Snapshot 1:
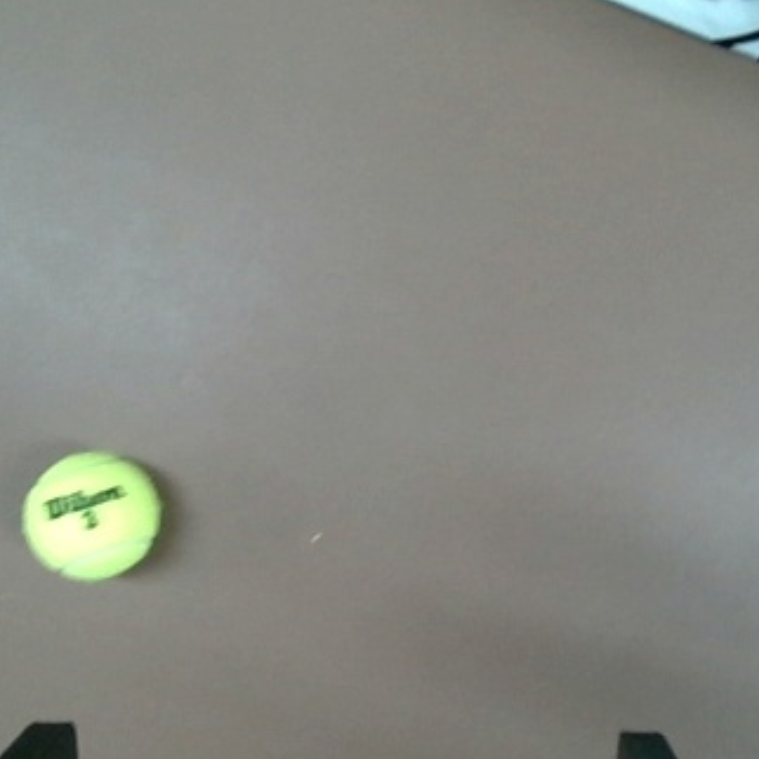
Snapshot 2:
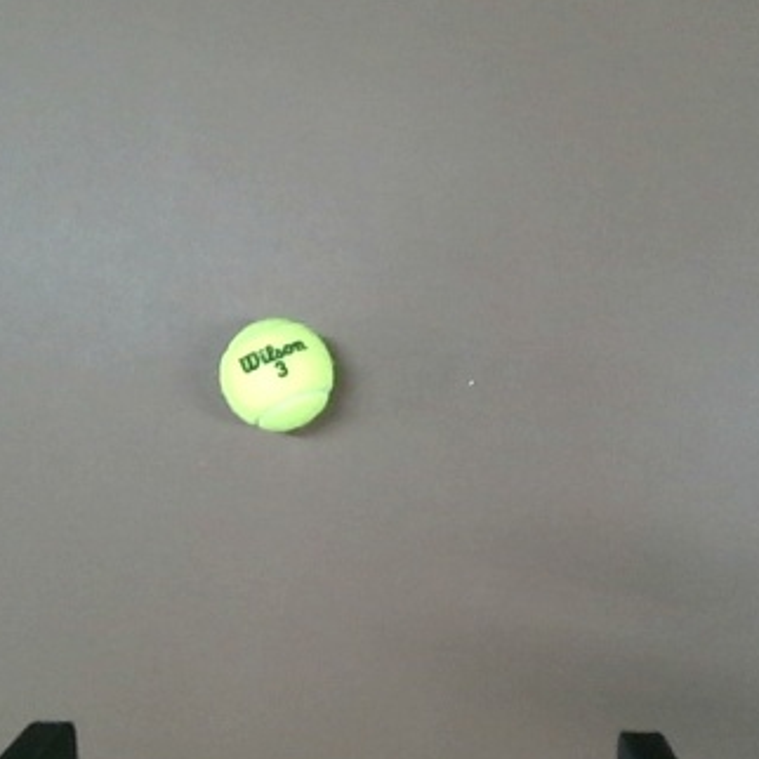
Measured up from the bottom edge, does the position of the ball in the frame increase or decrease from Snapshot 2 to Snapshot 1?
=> decrease
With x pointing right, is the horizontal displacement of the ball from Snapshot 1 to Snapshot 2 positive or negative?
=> positive
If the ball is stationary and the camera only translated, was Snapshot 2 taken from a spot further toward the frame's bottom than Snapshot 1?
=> yes
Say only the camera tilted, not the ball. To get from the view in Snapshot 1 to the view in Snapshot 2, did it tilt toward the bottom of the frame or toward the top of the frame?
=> toward the bottom of the frame
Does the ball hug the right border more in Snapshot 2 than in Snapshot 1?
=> yes
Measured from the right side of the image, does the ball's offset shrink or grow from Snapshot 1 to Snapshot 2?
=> shrink
